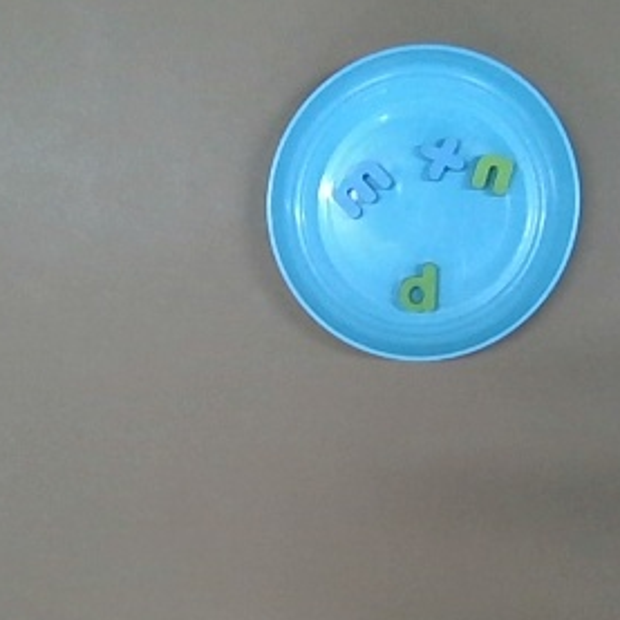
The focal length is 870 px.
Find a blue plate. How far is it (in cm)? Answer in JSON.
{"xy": [424, 186], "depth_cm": 57.0}
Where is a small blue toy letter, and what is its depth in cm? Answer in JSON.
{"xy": [370, 175], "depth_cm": 56.8}
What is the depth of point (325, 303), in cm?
57.7
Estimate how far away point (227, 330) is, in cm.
59.9
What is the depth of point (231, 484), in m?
0.619
